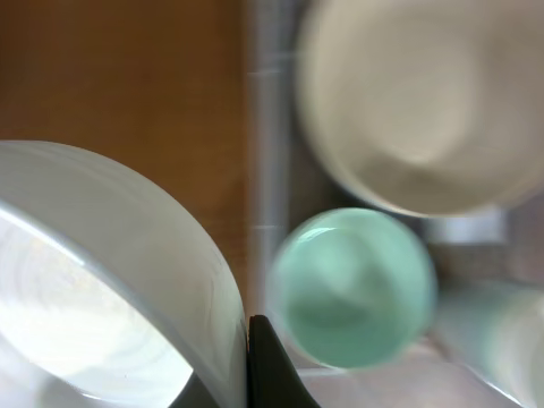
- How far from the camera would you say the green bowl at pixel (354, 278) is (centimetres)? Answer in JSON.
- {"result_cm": 33.0}
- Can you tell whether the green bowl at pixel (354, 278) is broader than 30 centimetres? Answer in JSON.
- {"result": false}
